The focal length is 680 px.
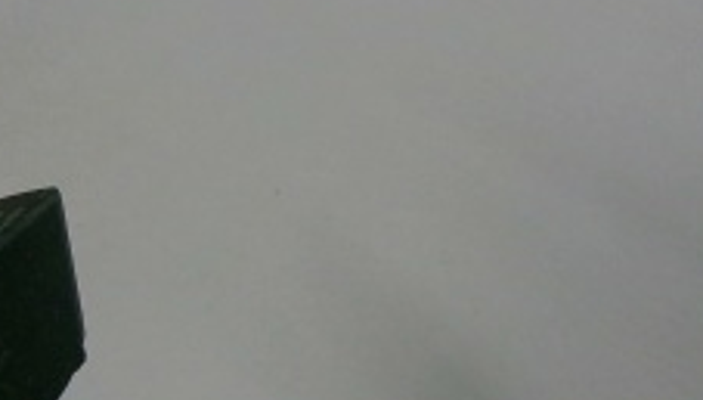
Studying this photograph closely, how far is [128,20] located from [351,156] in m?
0.127

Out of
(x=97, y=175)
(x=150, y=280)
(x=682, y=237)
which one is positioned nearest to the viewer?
(x=682, y=237)

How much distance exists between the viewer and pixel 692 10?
0.229 meters

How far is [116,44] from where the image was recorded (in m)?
0.269

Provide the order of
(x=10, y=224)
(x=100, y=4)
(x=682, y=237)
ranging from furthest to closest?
1. (x=100, y=4)
2. (x=682, y=237)
3. (x=10, y=224)

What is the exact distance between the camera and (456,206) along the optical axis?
0.639ft

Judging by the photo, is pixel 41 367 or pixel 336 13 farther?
pixel 336 13

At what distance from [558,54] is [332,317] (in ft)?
0.391

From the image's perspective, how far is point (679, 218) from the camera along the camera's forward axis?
18.0 centimetres

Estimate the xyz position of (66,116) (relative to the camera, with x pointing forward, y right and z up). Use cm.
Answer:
(24.8, -10.4, 3.0)

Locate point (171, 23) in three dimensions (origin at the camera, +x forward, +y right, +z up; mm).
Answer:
(272, -72, 70)

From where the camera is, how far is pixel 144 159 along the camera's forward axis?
0.227 m

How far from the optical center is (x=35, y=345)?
7.8 cm

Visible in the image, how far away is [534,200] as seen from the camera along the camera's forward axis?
19.2 centimetres

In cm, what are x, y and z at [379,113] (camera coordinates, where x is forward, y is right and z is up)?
(22.3, 0.9, 2.8)

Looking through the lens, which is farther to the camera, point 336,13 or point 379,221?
point 336,13

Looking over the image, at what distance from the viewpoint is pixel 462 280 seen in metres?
0.179

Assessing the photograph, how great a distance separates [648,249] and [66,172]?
0.185 metres

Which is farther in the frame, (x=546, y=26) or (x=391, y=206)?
(x=546, y=26)

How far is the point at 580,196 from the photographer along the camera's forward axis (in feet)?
0.622

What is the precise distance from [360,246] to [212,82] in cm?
9.4

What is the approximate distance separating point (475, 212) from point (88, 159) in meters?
0.132

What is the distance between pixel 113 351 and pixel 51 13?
0.172m
